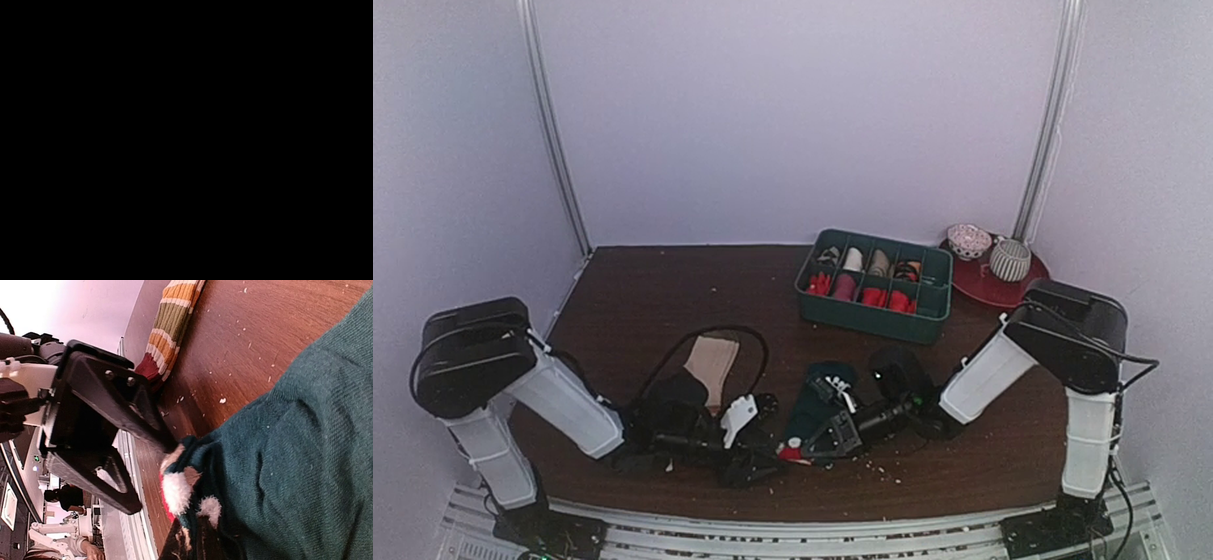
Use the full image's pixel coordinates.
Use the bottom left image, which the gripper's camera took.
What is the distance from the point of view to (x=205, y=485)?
0.293 feet

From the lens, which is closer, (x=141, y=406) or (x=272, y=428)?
(x=272, y=428)

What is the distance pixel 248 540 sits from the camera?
7.0 centimetres

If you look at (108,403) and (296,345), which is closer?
(296,345)

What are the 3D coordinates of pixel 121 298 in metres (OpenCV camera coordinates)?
(-0.212, -0.375, 0.520)

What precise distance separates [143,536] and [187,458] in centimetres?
16.4

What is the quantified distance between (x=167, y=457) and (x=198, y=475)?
0.020 meters

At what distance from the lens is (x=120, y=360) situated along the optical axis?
151 millimetres

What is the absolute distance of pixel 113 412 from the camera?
0.104 meters

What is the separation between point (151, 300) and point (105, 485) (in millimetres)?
320

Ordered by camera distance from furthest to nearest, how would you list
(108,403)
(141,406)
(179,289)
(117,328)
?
(117,328) > (179,289) > (141,406) > (108,403)

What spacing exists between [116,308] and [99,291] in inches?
3.22

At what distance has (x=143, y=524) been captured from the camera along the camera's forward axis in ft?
0.662

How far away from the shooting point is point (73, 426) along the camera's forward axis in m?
0.131

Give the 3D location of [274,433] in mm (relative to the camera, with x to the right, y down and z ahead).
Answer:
(32, 5, 71)

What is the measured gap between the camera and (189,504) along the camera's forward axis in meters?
0.078

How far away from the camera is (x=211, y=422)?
11.6cm
